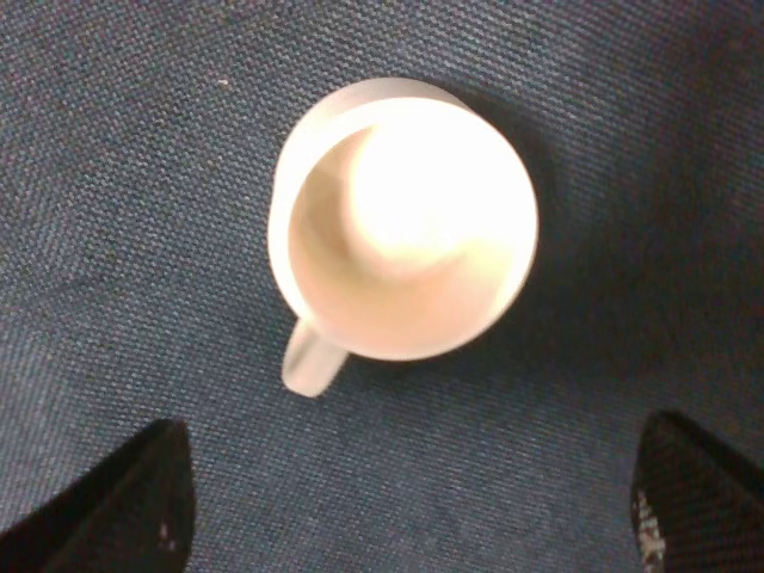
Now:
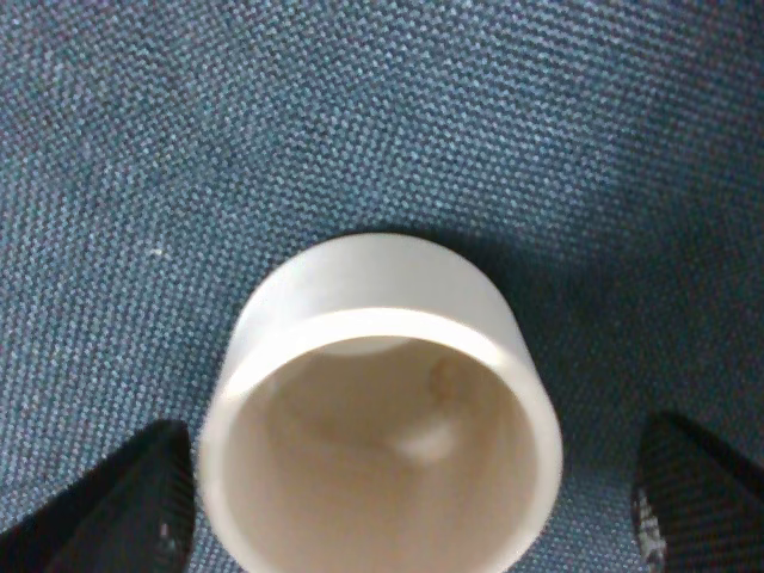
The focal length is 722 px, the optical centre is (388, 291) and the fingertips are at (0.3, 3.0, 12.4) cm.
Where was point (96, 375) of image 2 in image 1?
[158, 188]
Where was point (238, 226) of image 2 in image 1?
[289, 67]
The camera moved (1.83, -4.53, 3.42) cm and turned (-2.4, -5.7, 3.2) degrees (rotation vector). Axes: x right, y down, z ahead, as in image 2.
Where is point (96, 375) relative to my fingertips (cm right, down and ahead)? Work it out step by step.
In image 1: (158, 188)
Lens distortion: small
Corrected for the turn = (158, 188) rotated by (2.4, 5.7, -3.2) degrees = (228, 171)
Parallax in y = 171 - 375 = -204 px
Pixels from centre = 171 - 291 = -120 px
Depth = (focal length · move down - pixels from centre · move ahead) / parallax = (722 · (-4.53) - (-120) · 3.42) / (-204) = (-3270.66 - (-410.4)) / (-204) = -2860.26 / (-204) = 14.0 cm
Right of the camera = (x - centre x) · depth / focal length = (96 - 388) · 14.0 / 722 = -5.7 cm
Down from the camera = (y - centre y) · depth / focal length = (375 - 291) · 14.0 / 722 = 1.6 cm
From the fingertips = (right, down, depth) - fingertips = (-5.7, 1.6, 14.0) - (0.3, 3.0, 12.4) = (-6.0, -1.4, 1.6) cm
If I closed now, would that point be between the fingertips? no
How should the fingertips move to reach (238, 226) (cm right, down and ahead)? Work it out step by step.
In image 1: (289, 67)
Lens distortion: small
Corrected for the turn = (289, 67) rotated by (2.4, 5.7, -3.2) degrees = (347, 40)
Parallax in y = 40 - 226 = -186 px
Pixels from centre = 40 - 291 = -251 px
Depth = (focal length · move down - pixels from centre · move ahead) / parallax = (722 · (-4.53) - (-251) · 3.42) / (-186) = (-3270.66 - (-858.42)) / (-186) = -2412.24 / (-186) = 13.0 cm
Right of the camera = (x - centre x) · depth / focal length = (238 - 388) · 13.0 / 722 = -2.7 cm
Down from the camera = (y - centre y) · depth / focal length = (226 - 291) · 13.0 / 722 = -1.2 cm
From the fingertips = (right, down, depth) - fingertips = (-2.7, -1.2, 13.0) - (0.3, 3.0, 12.4) = (-3.0, -4.2, 0.6) cm
If I closed now, would that point be between the fingertips? no
